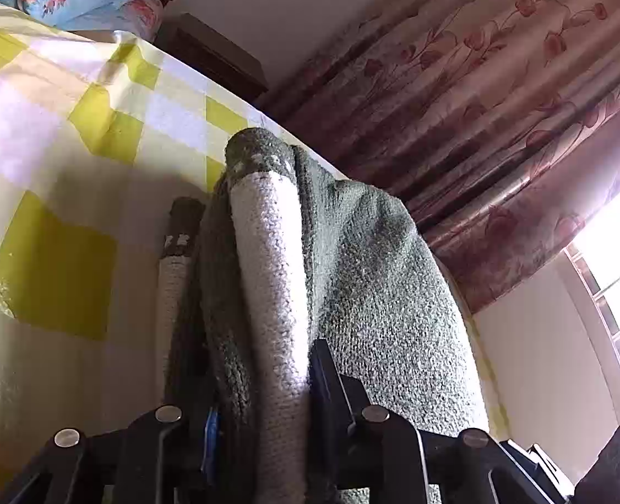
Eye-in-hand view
What distance is the patterned curtain near 525,66 from the camera at? Answer: About 70.2 cm
Which one is closer up, pixel 268,93 or pixel 430,222? Answer: Pixel 430,222
What's the range from the camera to pixel 392,75? Answer: About 106.5 cm
What distance separates pixel 510,57 from the camera? Answer: About 73.8 cm
depth of pixel 466,49 Answer: About 85.8 cm
